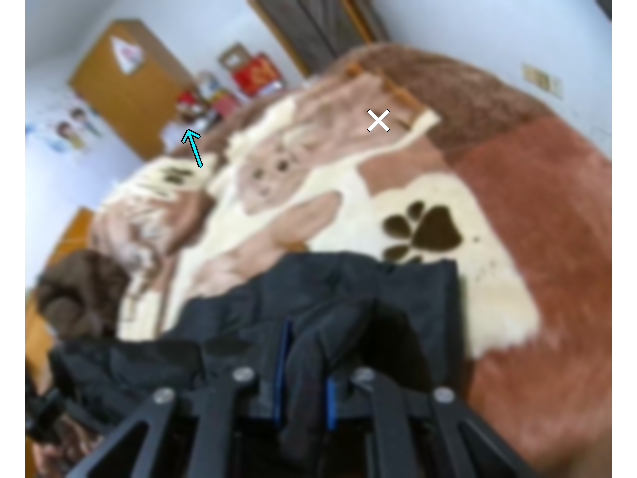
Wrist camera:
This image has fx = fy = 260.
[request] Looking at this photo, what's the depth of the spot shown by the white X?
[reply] About 21.5 inches
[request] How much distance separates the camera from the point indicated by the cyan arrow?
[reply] About 68.0 inches
